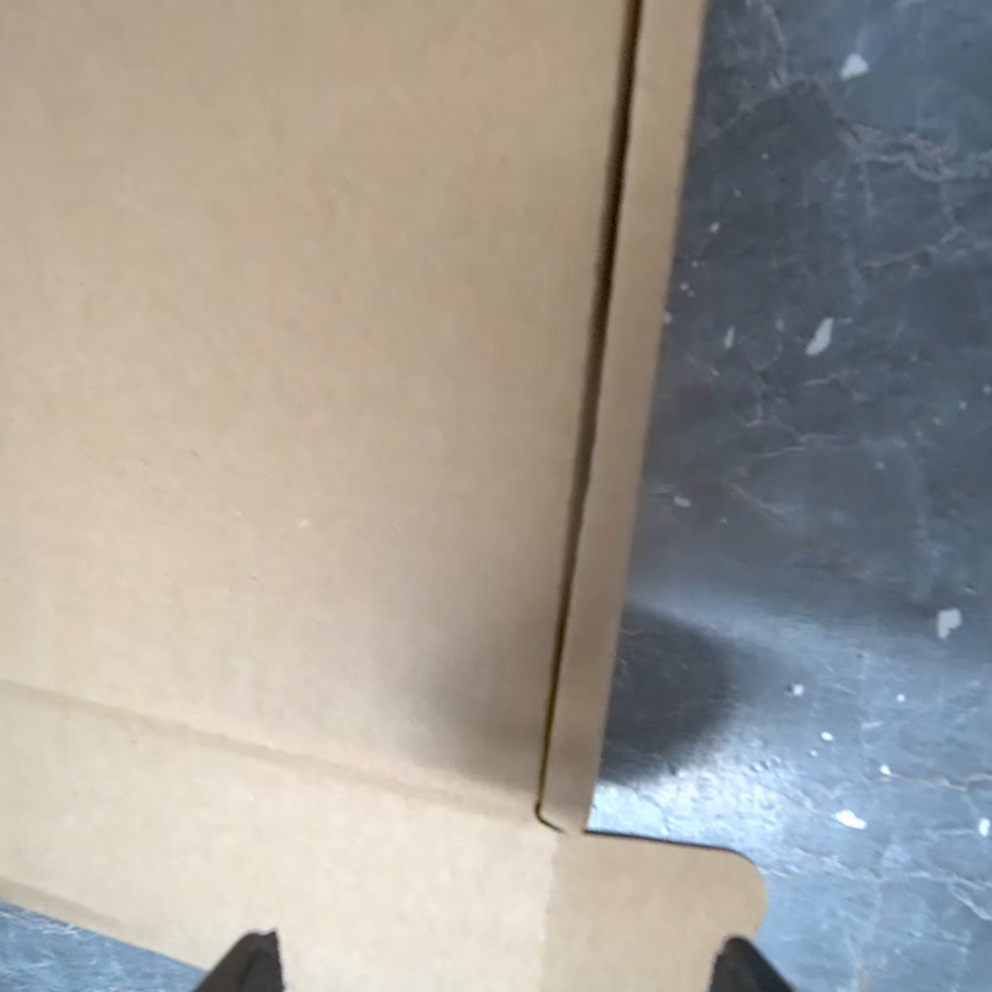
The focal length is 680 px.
[request] How far in the gripper's pointing direction does the cardboard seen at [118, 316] lie beyond the fingertips? (in mm) A rough figure will do. Say it as you would aloud.
[reply] sixty-eight millimetres
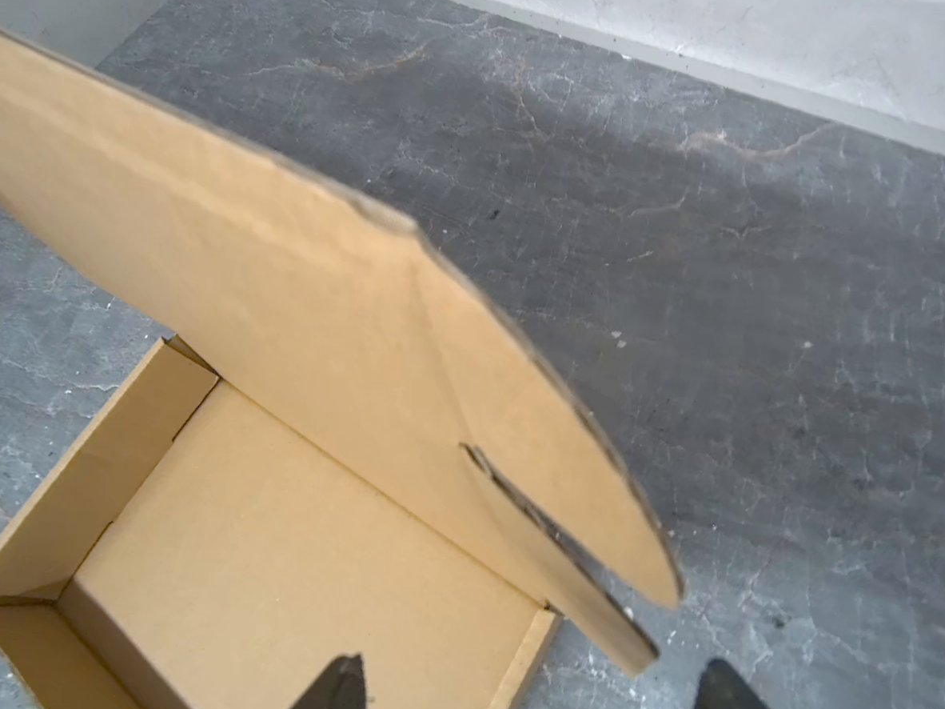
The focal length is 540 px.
[request] How far in the gripper's pointing direction does the box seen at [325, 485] lie beyond the fingertips? (in mm) A rough figure will do. Say it as you would aloud.
[reply] two hundred two millimetres
